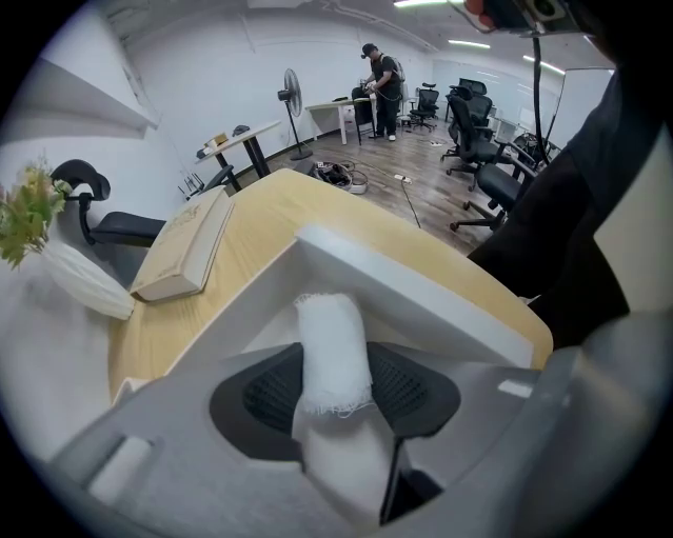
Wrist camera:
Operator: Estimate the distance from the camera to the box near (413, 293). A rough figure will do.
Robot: 8 centimeters
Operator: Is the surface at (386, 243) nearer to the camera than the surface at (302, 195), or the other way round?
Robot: the surface at (386, 243)
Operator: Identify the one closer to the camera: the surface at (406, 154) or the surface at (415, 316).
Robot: the surface at (415, 316)
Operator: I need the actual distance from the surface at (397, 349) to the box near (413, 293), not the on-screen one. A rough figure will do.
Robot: 3 centimeters
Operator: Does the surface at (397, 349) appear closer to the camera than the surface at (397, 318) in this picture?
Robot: yes
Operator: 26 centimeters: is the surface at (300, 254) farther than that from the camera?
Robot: no
